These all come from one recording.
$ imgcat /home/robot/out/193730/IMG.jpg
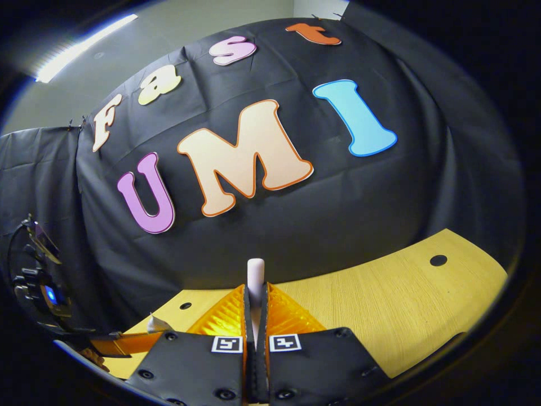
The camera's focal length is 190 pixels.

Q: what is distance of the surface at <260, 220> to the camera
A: 55 cm.
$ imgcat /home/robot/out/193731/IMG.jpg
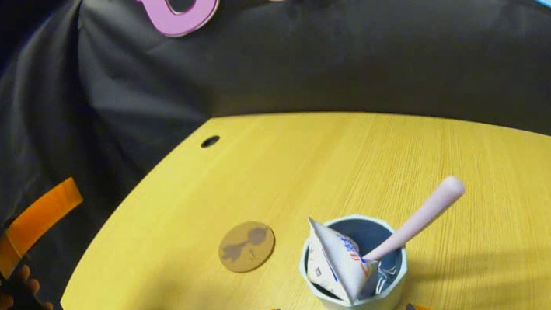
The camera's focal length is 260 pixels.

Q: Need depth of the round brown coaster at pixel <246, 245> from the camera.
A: 31 cm.
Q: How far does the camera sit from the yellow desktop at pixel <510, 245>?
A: 16 cm.
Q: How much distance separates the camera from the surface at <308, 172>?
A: 40 cm.
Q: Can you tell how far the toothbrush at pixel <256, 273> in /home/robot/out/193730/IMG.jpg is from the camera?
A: 13 cm.
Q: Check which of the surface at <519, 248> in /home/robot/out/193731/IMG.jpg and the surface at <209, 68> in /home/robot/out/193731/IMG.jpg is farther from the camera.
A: The surface at <209, 68> in /home/robot/out/193731/IMG.jpg.
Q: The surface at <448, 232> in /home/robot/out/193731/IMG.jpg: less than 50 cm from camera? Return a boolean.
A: True
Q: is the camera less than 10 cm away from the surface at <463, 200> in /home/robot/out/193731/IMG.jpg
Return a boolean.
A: False
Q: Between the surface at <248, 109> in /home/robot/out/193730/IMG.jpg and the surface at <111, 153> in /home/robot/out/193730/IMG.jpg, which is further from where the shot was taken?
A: The surface at <111, 153> in /home/robot/out/193730/IMG.jpg.
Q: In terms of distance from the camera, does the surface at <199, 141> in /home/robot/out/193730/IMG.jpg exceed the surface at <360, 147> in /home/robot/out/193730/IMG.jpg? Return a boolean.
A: True
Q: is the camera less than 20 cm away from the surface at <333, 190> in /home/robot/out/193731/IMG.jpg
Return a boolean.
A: False
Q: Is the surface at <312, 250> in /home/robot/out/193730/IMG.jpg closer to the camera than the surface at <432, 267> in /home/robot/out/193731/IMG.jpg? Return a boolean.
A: False
